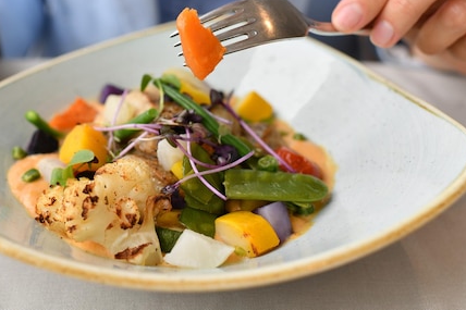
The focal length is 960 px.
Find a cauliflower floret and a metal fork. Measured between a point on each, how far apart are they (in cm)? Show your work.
Cauliflower floret: pixel (109, 210), depth ≈ 41.5 cm
Metal fork: pixel (262, 23), depth ≈ 47.8 cm
Gap in the image plane ≈ 11.2 cm
Depth gap = 47.8 - 41.5 = 6.3 cm
Total distance = sqrt(gap in the image plane^2 + depth gap^2) = sqrt(11.2^2 + 6.3^2) = 12.9 cm
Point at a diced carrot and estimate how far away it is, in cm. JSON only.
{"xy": [198, 44], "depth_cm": 45.7}
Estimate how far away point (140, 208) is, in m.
0.425
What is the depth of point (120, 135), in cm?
48.8
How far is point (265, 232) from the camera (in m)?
0.427
